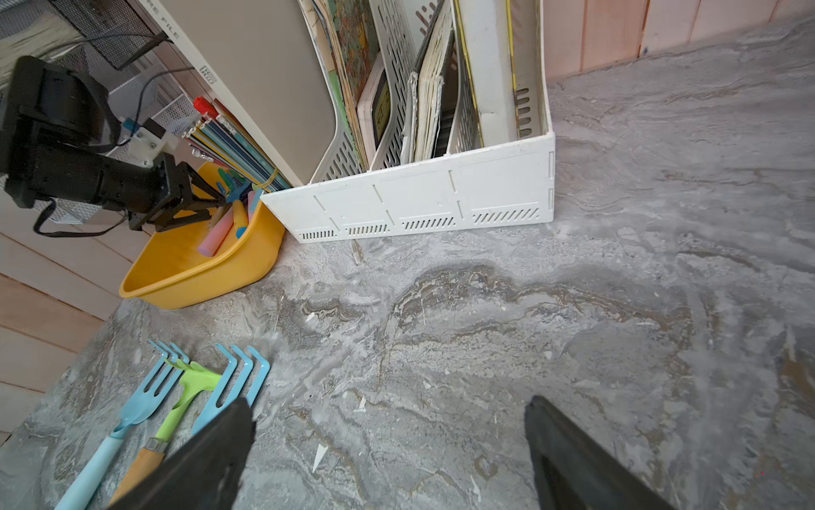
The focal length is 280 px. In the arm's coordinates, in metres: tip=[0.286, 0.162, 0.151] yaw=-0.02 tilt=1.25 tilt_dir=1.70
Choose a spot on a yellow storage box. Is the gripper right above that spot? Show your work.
Yellow storage box: pixel (191, 279)
Going straight down, the gripper lands at: (479, 477)
Gap right in the picture ≈ -0.325 m
Gap up in the picture ≈ 0.206 m
Picture right, in the arm's axes = (cos(yaw), sin(yaw)) = (cos(-0.02), sin(-0.02)) = (1.000, -0.020)
Picture up, in the arm's axes = (-sin(yaw), cos(yaw)) = (0.020, 1.000)
Move = gap right × picture right + gap up × picture up = -0.325 × (1.000, -0.020) + 0.206 × (0.020, 1.000) = (-0.321, 0.212) m
Target = tip + move = (0.286, 0.162) + (-0.321, 0.212) = (-0.035, 0.374) m
Distance to move = √((-0.321)² + 0.212²) = 0.385 m
Lined up (within 0.02 m)? 0.385 ≥ 0.02, so no
